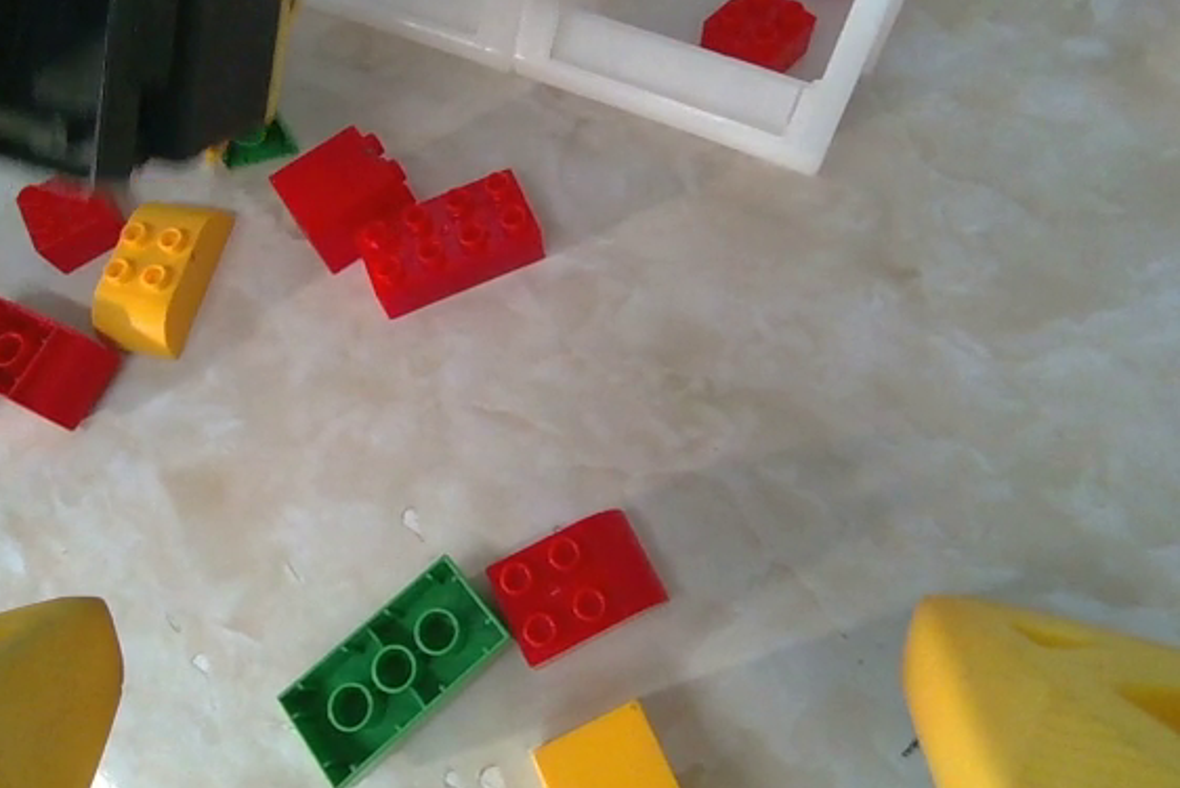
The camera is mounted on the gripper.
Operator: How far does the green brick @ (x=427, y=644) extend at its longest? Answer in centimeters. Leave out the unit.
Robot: 6.3
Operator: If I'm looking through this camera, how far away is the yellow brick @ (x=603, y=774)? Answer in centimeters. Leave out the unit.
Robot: 21.3
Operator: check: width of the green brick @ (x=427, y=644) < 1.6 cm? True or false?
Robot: false
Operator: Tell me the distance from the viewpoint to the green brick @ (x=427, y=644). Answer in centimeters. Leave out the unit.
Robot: 24.3
